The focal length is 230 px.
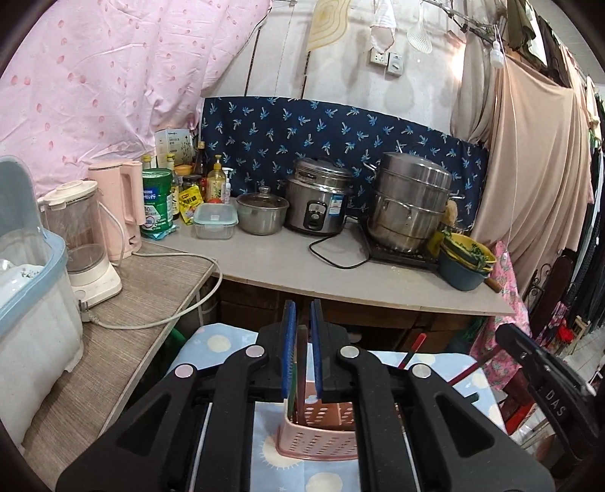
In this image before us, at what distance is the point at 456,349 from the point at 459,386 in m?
0.642

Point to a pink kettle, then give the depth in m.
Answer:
(120, 204), 0.425 m

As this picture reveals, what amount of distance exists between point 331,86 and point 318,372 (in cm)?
120.1

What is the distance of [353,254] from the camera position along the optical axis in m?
0.792

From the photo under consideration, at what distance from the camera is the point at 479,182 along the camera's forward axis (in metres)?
0.888

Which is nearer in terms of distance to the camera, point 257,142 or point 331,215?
point 331,215

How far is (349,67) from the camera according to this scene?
89.0 cm

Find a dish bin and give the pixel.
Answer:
(30, 302)

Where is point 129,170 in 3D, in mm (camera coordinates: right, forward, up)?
(-390, 396, 169)

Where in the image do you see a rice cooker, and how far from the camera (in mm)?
(317, 200), 793 mm

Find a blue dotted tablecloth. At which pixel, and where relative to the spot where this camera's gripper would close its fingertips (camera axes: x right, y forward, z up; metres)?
(211, 344), offset (-0.183, 0.278, -0.162)

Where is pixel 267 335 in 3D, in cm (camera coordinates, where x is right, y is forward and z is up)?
(-1.5, 9.2, -3.8)

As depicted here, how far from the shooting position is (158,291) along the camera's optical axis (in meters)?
0.412

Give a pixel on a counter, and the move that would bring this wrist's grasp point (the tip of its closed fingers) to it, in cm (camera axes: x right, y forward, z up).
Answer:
(287, 265), offset (-4.6, 52.8, -2.2)

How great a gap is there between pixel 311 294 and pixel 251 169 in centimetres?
76.1

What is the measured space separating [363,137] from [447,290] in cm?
72.0

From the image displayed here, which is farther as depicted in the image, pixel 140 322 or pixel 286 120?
pixel 286 120

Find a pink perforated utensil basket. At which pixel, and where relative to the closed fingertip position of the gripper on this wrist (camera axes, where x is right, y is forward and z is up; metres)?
[321, 435], offset (0.019, 0.051, -0.162)

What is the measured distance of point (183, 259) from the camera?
0.538 m

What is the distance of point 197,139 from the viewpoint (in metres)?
1.002

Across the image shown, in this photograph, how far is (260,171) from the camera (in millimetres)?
1082

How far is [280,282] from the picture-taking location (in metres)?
0.579

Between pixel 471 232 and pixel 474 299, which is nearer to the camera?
pixel 474 299
